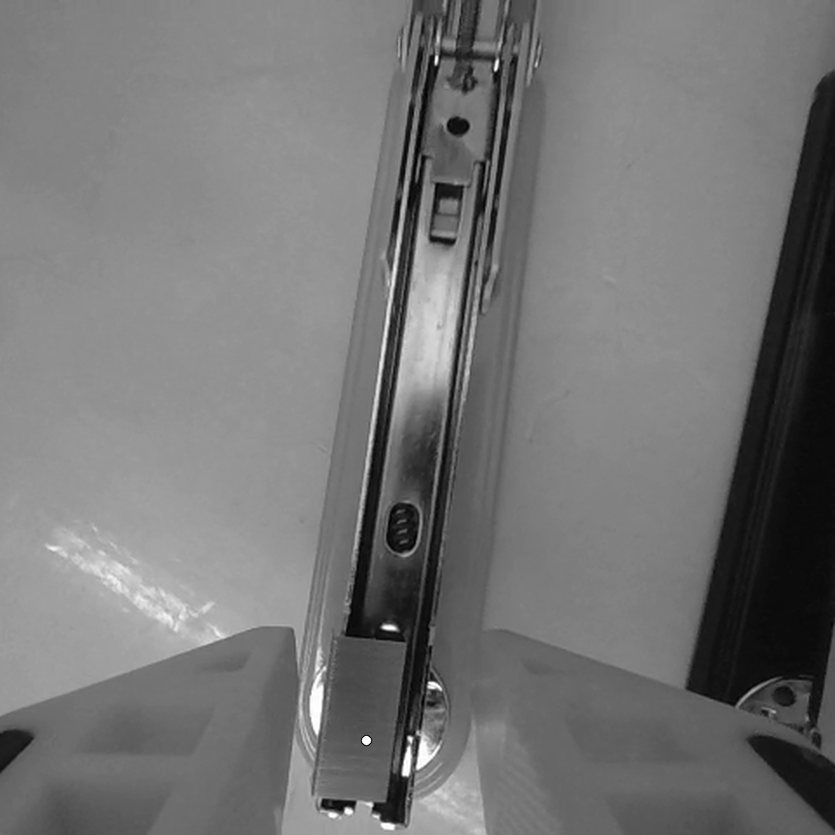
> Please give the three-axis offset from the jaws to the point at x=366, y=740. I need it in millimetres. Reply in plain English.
Looks like 3mm left, 26mm down and 7mm forward.
